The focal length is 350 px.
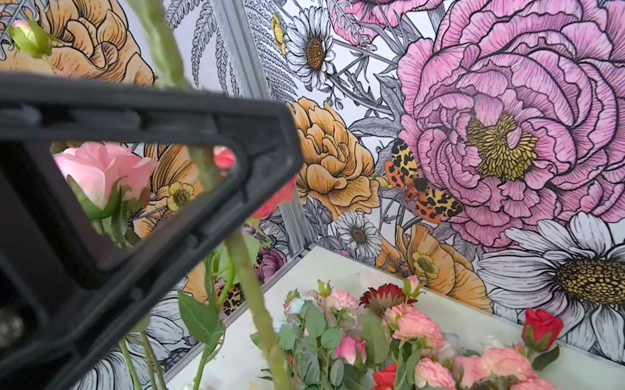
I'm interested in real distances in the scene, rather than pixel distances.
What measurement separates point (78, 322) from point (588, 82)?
48.4cm

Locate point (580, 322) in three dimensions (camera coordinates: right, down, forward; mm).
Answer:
(426, 188, 502)

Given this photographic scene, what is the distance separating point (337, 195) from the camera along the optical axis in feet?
2.539

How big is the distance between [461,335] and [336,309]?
0.226 m

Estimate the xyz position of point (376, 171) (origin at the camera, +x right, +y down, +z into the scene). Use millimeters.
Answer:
(122, -38, 660)

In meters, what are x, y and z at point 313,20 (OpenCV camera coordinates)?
(0.006, -0.259, 0.601)

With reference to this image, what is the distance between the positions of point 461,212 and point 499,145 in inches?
5.11

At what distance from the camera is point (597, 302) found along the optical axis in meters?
0.470

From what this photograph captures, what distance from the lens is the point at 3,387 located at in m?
0.068

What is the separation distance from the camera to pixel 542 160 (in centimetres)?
44.3

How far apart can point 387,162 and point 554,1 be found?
1.045ft

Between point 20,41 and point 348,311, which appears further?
point 348,311

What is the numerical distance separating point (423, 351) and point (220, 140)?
19.96 inches

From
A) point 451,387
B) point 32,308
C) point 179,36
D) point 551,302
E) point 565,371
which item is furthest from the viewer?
point 179,36

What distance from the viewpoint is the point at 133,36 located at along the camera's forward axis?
0.598 m

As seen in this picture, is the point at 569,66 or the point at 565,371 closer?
the point at 569,66

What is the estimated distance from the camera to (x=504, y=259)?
0.547m

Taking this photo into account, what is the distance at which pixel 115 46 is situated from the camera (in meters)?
0.586

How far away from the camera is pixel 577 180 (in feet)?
1.386

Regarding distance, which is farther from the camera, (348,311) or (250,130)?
(348,311)

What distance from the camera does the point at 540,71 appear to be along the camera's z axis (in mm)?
404

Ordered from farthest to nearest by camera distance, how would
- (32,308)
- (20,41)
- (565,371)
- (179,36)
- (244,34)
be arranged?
1. (244,34)
2. (179,36)
3. (565,371)
4. (20,41)
5. (32,308)

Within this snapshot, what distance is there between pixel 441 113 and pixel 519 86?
0.111 meters
